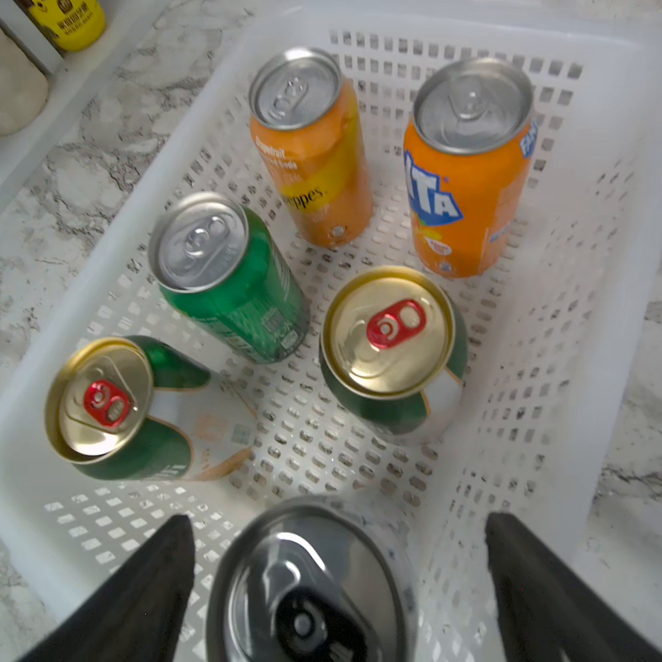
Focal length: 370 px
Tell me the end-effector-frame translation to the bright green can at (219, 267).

5.5 cm left, then 3.3 cm up, then 10.9 cm forward.

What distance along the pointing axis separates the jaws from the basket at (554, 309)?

12.1 cm.

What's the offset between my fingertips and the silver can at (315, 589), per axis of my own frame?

0.5 cm left, then 1.3 cm down, then 0.4 cm back.

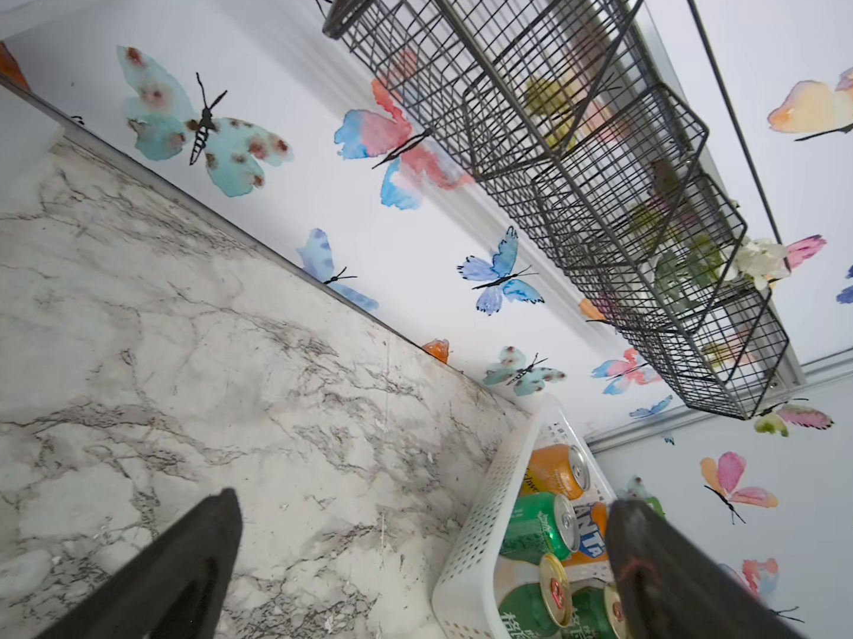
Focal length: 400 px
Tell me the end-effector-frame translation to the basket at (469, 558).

4.5 cm right, then 29.3 cm down, then 16.7 cm forward.

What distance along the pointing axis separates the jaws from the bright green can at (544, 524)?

21.3 cm.

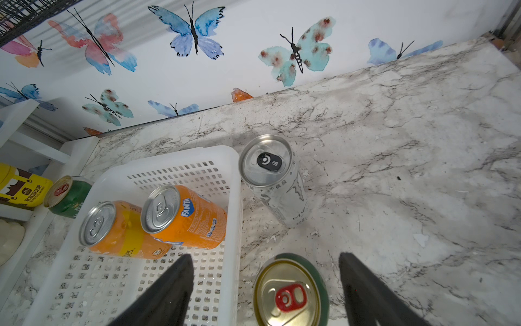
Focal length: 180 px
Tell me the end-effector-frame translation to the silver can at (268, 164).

0.5 cm right, then 1.0 cm up, then 8.9 cm forward.

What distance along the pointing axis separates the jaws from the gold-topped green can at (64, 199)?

17.2 cm.

